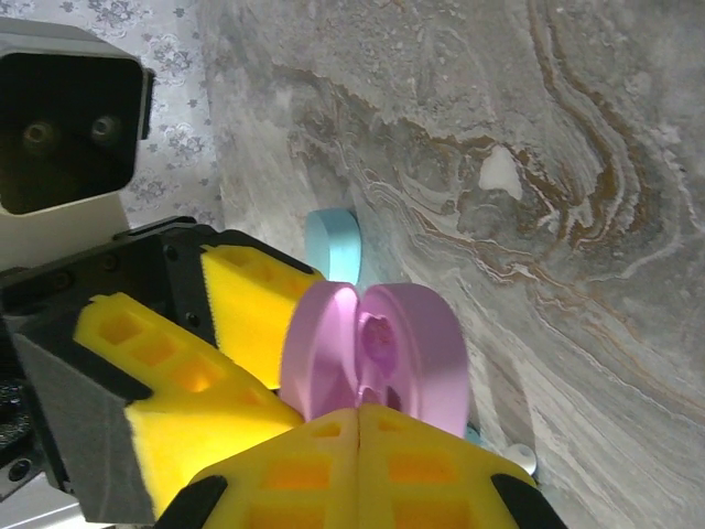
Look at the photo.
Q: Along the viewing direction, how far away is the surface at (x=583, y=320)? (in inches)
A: Around 5.6 in.
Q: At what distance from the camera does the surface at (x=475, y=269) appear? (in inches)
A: The camera is 7.2 in from the surface at (x=475, y=269).
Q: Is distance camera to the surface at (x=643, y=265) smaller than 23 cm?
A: yes
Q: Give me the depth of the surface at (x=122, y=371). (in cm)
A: The depth is 9.6 cm.
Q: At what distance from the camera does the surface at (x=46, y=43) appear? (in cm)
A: 10.4 cm.
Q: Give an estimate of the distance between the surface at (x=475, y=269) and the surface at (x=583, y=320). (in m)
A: Looks like 0.050 m.
